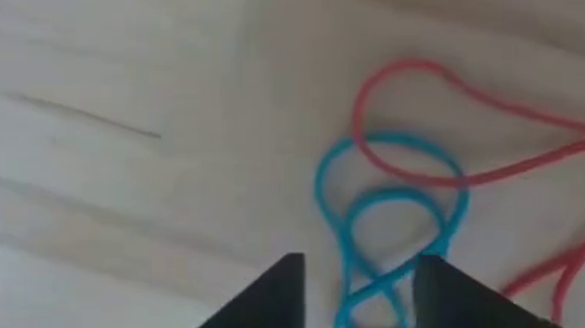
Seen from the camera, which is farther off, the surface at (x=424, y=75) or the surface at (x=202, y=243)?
the surface at (x=202, y=243)

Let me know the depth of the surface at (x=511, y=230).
13.2 cm

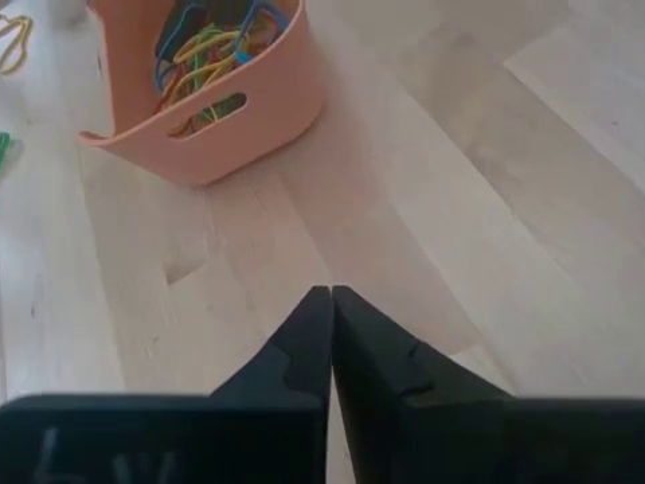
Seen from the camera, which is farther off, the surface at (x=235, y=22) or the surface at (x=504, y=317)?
the surface at (x=235, y=22)

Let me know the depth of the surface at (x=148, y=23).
33.4 cm

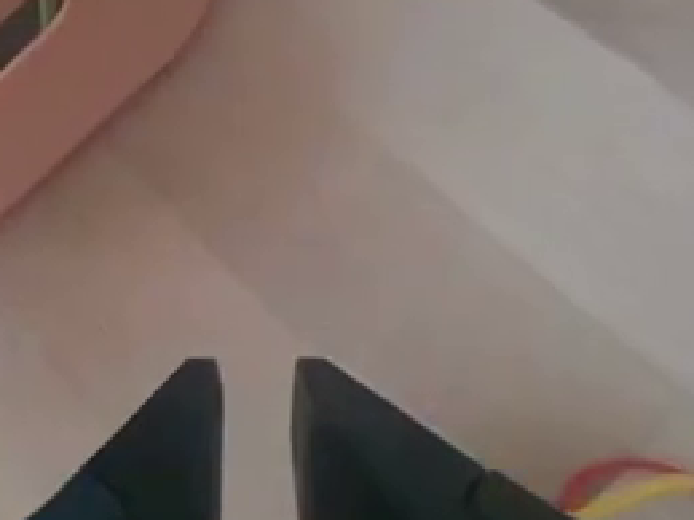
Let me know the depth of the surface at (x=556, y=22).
20.5 cm

